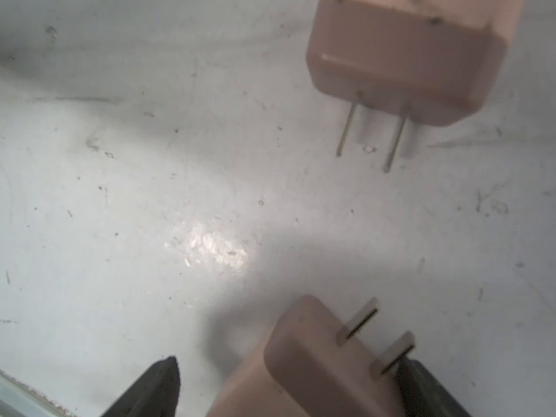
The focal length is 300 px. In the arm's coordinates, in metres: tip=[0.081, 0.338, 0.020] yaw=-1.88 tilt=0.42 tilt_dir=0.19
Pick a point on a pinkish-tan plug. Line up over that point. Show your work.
Pinkish-tan plug: at (309, 393)
Where the gripper would land: (290, 377)
Offset right in the picture ≈ 0.009 m
Offset up in the picture ≈ 0.008 m (as if seen from straight overhead; perspective puts the point's pixel below the landing spot)
Picture right, in the arm's axes = (cos(yaw), sin(yaw)) = (cos(-1.88), sin(-1.88)) = (-0.304, -0.953)
Picture up, in the arm's axes = (-sin(yaw), cos(yaw)) = (0.953, -0.304)
Move = offset right × picture right + offset up × picture up = 0.009 × (-0.304, -0.953) + 0.008 × (0.953, -0.304) = (0.005, -0.011) m
Target = tip + move = (0.081, 0.338) + (0.005, -0.011) = (0.086, 0.327) m
Distance to move = √(0.005² + (-0.011)²) = 0.012 m
Lined up already (within 0.02 m)? 0.012 < 0.02, so yes
